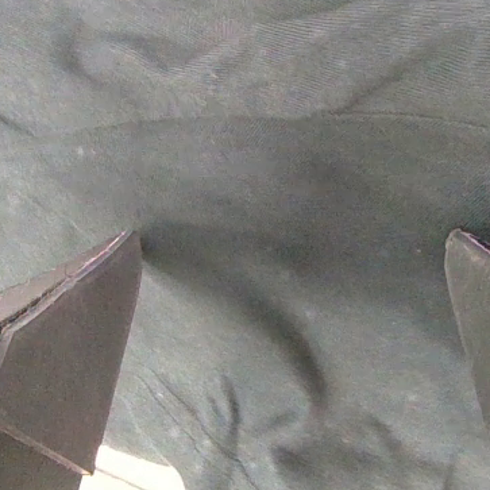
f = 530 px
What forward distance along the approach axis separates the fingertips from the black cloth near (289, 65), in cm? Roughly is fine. 3 cm along the approach axis.
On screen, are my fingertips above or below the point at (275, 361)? In the image, the fingertips are above the point at (275, 361).
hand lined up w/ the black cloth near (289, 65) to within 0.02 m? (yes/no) No
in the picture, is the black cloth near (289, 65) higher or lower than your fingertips In the picture, the black cloth near (289, 65) appears higher than the fingertips.
